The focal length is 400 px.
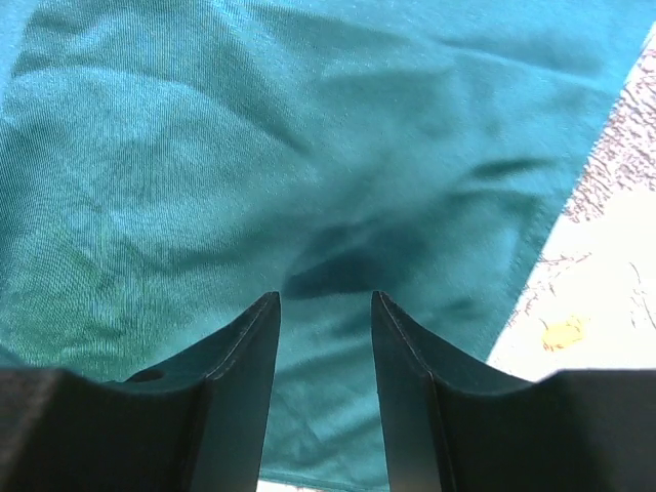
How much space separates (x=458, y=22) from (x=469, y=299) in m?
0.094

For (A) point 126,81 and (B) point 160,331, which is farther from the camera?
(B) point 160,331

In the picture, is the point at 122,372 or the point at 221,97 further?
the point at 122,372

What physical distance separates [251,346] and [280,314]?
0.055 metres

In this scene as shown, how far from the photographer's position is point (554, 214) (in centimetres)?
13.4

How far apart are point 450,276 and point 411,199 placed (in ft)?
0.113

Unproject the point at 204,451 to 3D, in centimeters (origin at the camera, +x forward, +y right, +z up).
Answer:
(6.2, -1.9, -3.1)

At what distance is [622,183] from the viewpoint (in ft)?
0.420

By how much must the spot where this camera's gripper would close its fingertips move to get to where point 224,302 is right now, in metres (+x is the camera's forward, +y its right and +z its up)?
(0.012, -0.040, -0.002)

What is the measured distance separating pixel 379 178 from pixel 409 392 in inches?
2.89

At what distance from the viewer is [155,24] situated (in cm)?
11.4

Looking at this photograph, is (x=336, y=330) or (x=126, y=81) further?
(x=336, y=330)

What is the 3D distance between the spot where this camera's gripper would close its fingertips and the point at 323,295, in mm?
7

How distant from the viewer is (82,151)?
5.29 inches

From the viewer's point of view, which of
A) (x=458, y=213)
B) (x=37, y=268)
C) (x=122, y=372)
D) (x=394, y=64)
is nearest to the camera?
(x=394, y=64)

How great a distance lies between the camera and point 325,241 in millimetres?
145

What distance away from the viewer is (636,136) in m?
0.121

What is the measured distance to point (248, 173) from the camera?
13.4cm

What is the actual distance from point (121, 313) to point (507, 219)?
0.510 ft

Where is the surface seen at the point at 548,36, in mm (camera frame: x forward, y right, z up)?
(109, 61, 59)

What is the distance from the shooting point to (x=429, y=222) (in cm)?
13.8

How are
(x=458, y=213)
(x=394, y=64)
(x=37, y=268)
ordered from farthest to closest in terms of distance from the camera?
(x=37, y=268), (x=458, y=213), (x=394, y=64)

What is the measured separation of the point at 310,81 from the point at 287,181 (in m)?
0.033

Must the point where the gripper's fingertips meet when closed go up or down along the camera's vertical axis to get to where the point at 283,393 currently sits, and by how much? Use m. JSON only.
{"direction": "down", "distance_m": 0.046}

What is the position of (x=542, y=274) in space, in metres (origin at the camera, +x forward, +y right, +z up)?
(0.145, 0.078, -0.009)

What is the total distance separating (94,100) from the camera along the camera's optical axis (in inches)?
4.96

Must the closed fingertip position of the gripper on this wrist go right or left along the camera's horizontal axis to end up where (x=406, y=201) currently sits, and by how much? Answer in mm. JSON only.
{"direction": "right", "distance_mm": 28}
